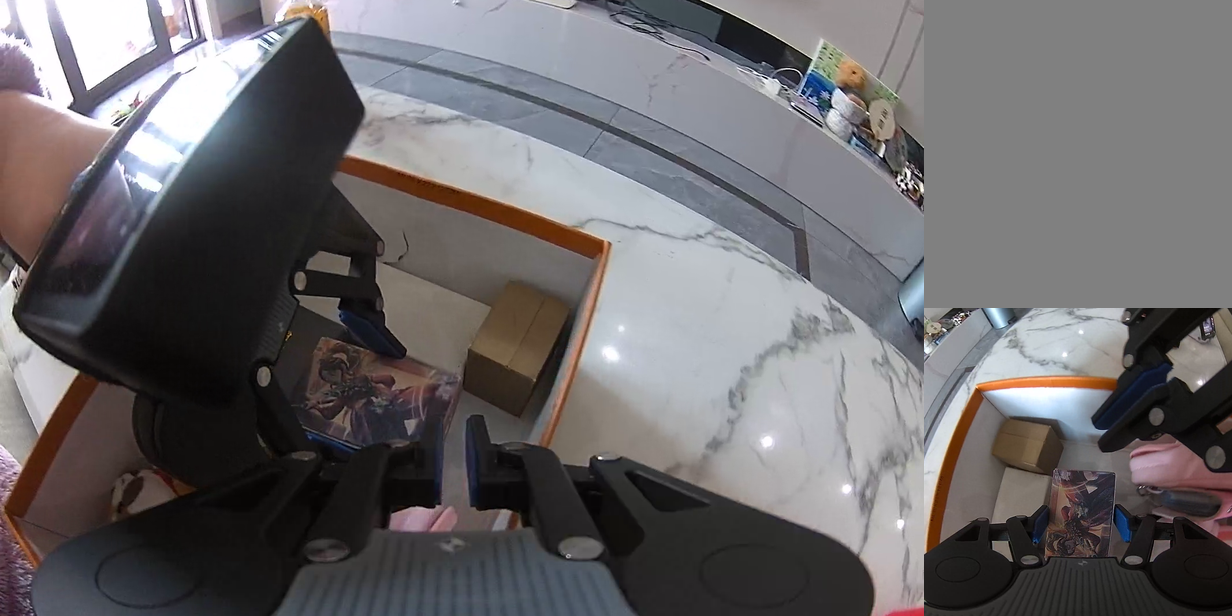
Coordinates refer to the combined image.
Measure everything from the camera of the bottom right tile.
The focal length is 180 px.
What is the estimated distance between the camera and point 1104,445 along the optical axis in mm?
105

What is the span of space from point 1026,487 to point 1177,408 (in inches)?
6.53

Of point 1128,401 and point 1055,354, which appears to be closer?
point 1128,401

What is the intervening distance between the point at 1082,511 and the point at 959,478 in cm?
11.5

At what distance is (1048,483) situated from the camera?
0.186m

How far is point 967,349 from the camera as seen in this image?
114.9 centimetres

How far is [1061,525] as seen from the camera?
135 mm

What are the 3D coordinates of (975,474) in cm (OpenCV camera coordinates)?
(-10.2, 1.2, 15.5)

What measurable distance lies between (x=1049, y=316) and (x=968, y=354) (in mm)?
1355

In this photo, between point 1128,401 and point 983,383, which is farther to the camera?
point 983,383

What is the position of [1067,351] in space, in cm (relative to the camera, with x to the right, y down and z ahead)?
(-2.2, -21.3, 29.3)

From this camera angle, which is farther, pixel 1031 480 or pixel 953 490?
pixel 1031 480

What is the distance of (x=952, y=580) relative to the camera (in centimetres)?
3.9

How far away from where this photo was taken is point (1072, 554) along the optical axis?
0.421ft

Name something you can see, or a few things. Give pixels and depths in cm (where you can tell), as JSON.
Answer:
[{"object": "flat illustrated card box", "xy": [1082, 509], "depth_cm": 13.6}, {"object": "pink pouch", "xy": [1188, 469]}, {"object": "grey bin", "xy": [999, 316]}, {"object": "orange-rimmed white box", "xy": [1043, 380], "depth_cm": 12.3}, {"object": "brown cardboard carton", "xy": [1028, 445], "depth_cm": 16.8}]

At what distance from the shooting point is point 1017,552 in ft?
0.209

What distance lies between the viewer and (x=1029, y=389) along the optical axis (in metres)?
0.135

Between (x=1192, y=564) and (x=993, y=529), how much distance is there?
97 millimetres
